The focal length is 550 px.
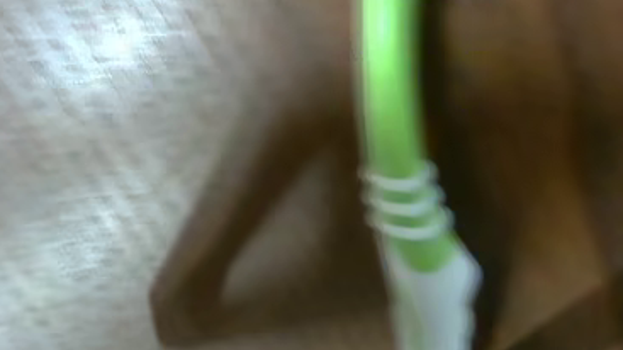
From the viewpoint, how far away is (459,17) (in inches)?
2.86

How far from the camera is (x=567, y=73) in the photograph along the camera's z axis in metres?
0.074

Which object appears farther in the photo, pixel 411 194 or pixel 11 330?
pixel 11 330

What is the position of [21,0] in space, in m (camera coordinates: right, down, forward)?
(-0.042, -0.025, 0.079)

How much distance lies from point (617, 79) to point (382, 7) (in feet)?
0.103

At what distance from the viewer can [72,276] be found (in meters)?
0.100

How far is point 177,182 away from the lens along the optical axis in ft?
0.290

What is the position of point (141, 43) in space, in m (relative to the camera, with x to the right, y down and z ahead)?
(-0.025, -0.019, 0.079)

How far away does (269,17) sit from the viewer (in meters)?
0.076

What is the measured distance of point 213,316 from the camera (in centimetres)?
10.0

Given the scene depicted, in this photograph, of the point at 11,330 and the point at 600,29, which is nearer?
the point at 600,29

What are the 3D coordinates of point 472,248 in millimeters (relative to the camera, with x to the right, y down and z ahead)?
(25, 12, 86)

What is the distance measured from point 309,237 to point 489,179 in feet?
0.095

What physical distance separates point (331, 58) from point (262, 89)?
11 mm

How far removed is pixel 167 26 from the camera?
7.8cm

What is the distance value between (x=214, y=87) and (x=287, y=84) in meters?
0.011

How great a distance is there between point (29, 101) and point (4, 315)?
0.161 ft

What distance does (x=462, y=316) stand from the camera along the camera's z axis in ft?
0.291

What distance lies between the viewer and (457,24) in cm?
7.3

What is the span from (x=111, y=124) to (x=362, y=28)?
1.63 inches

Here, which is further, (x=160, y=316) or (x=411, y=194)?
(x=160, y=316)
